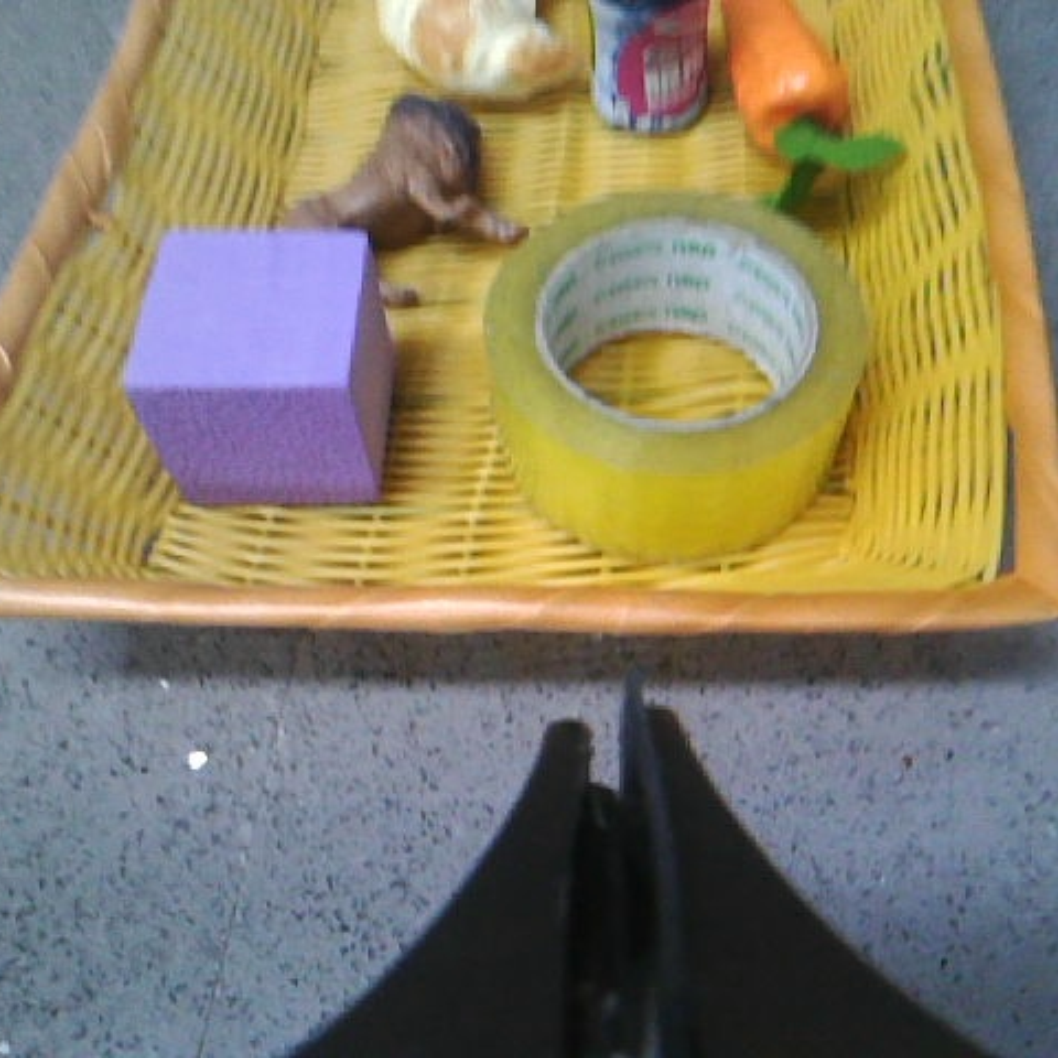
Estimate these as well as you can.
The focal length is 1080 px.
Operator: Quick one: is the yellow tape roll under 4.3 cm wide?
Robot: nope
Operator: Who's closer to the camera, the purple block or the yellow basket?
Robot: I'd say the purple block.
Operator: What distance separates the yellow tape roll from the camera? (Unit: cm)
Robot: Roughly 34.3 cm from the viewpoint.
